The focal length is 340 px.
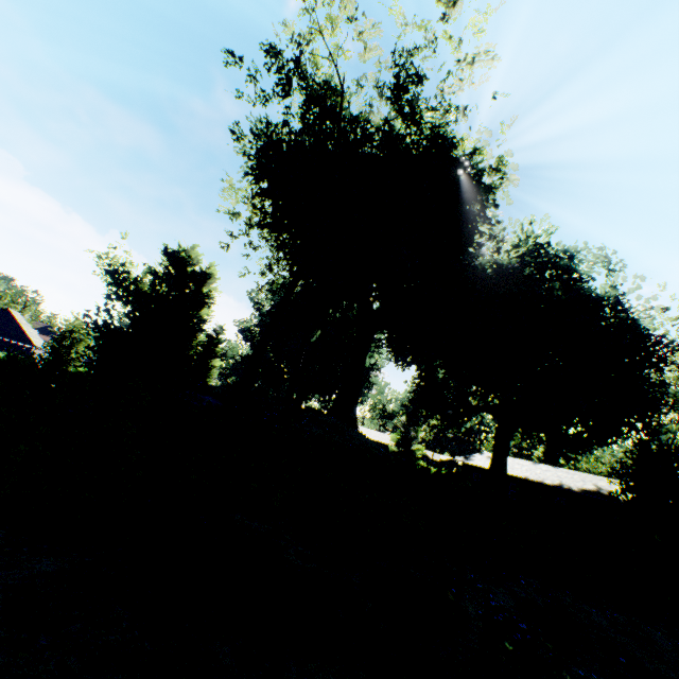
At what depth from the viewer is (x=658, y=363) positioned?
27.4 metres

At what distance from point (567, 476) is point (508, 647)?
39.2 metres

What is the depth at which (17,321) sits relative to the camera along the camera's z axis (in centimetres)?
5369

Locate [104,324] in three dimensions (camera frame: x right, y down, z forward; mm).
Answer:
(-5759, -377, 8320)

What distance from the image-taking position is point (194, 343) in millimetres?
50906

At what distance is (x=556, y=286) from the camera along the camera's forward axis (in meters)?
25.8

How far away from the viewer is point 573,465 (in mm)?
74062

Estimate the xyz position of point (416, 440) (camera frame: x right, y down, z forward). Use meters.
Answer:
(18.04, 23.76, 79.62)

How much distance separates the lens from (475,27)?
48.7ft

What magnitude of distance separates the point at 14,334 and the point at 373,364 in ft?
189

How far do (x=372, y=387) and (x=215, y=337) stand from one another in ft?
94.9

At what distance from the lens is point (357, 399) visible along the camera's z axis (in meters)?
30.8

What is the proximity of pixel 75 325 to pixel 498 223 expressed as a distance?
28783 millimetres

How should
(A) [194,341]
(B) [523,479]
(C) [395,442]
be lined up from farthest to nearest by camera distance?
(C) [395,442] > (A) [194,341] > (B) [523,479]

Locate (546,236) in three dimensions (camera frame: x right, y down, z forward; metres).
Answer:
(16.19, -8.07, 26.50)

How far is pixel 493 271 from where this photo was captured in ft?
85.7

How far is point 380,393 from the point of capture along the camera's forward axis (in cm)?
6500

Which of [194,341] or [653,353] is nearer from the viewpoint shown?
[653,353]

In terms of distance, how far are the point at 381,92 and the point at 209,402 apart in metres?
17.5

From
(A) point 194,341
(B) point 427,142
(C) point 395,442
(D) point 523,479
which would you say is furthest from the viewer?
(C) point 395,442

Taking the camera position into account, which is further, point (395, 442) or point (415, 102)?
point (395, 442)

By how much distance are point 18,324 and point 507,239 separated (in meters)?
69.7

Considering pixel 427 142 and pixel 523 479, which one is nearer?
pixel 427 142
